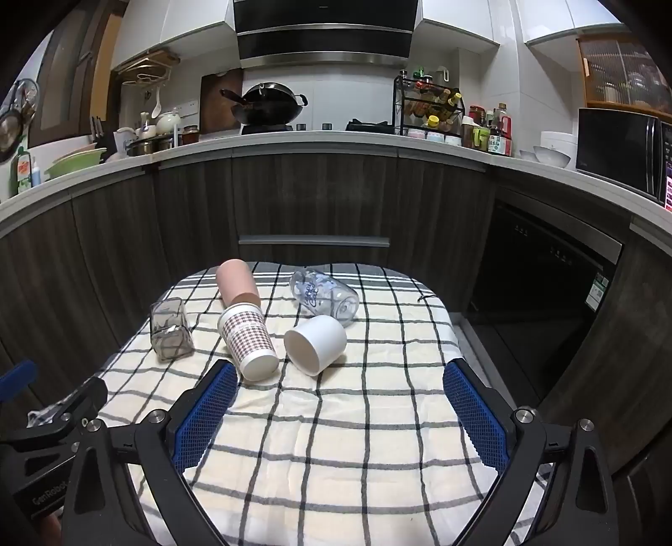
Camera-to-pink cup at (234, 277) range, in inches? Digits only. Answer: 17.0
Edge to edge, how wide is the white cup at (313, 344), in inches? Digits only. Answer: 3.3
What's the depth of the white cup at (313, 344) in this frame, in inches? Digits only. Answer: 11.9
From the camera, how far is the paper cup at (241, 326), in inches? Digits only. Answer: 12.6
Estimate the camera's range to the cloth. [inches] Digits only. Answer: 9.3
